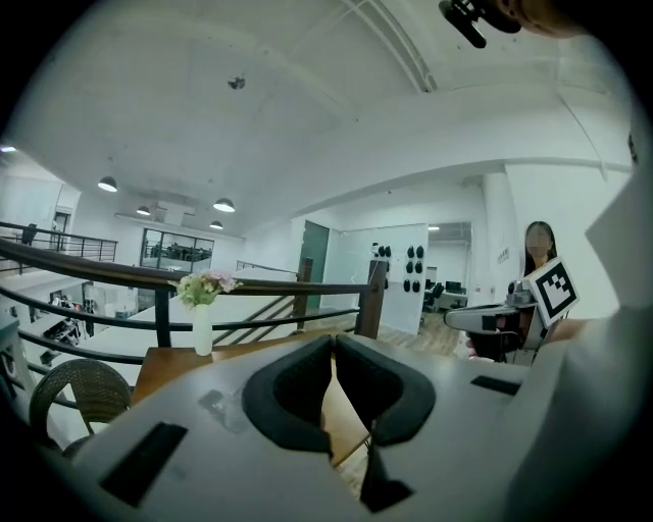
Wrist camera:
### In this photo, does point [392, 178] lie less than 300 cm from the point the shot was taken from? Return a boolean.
True

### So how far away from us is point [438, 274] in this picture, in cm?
538.7 cm.

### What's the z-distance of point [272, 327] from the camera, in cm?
219.8 cm.

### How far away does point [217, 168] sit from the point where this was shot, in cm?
316.5 cm.

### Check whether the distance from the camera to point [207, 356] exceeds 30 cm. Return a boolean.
True

